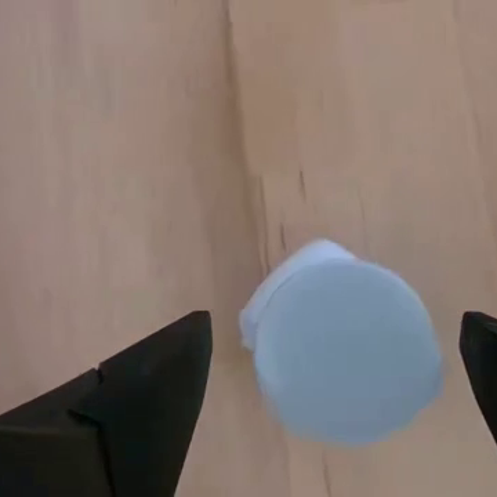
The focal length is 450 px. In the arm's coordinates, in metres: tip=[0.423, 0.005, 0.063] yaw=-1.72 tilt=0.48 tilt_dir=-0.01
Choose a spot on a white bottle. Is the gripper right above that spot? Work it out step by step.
White bottle: at (337, 330)
Going straight down, the gripper lands at: (342, 328)
Error right in the image: about -0.001 m
Error up in the image: about 0.000 m
Image right, in the arm's axes = (cos(yaw), sin(yaw)) = (cos(-1.72), sin(-1.72)) = (-0.149, -0.989)
Image up, in the arm's axes = (-sin(yaw), cos(yaw)) = (0.989, -0.149)
Move = error right * image right + error up * image up = -0.001 * (-0.149, -0.989) + 0.000 * (0.989, -0.149) = (0.000, 0.001) m
New position = tip + move = (0.423, 0.005) + (0.000, 0.001) = (0.423, 0.006) m
Distance to move = sqrt(0.000^2 + 0.001^2) = 0.001 m
Lined up (within 0.02 m)? 0.001 < 0.02, so yes
